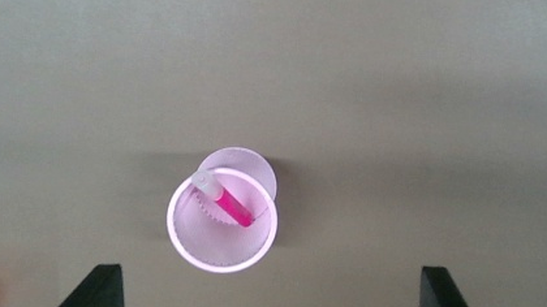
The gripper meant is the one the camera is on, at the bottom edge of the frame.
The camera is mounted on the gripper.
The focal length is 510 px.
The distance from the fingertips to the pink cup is 30.4 cm.
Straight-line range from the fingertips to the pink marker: 29.1 cm.
